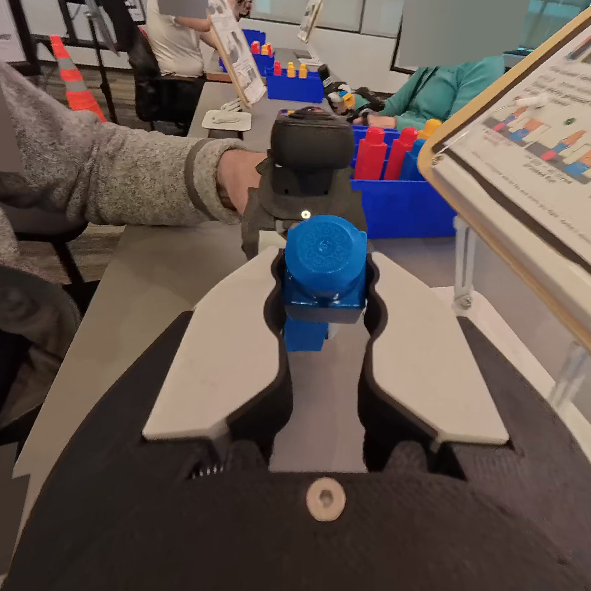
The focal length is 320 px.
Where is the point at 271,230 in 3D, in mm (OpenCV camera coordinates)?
(-18, -53, 253)

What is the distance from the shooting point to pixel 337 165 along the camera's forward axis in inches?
6.68

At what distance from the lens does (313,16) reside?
1.886 m

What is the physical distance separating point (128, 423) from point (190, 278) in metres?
0.345

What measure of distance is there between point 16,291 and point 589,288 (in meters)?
0.429

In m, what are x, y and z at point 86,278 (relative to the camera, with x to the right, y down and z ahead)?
(-0.920, -0.089, 1.526)

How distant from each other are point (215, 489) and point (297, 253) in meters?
0.069

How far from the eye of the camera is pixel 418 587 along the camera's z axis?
43mm

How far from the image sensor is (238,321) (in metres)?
0.093

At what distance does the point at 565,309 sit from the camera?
0.163 m

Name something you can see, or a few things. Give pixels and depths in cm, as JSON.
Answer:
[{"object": "blue bin", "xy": [403, 207], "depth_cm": 44.3}, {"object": "tilted wooden instruction board", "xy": [565, 155], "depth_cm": 20.1}]

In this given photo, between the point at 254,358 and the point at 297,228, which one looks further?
the point at 297,228

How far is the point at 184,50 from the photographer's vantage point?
1.934 meters

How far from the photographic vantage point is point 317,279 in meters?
0.105

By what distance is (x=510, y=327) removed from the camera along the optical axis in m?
0.364

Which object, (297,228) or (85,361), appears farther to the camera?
(85,361)

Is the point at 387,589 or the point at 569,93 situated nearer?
the point at 387,589

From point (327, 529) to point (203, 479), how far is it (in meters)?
0.021
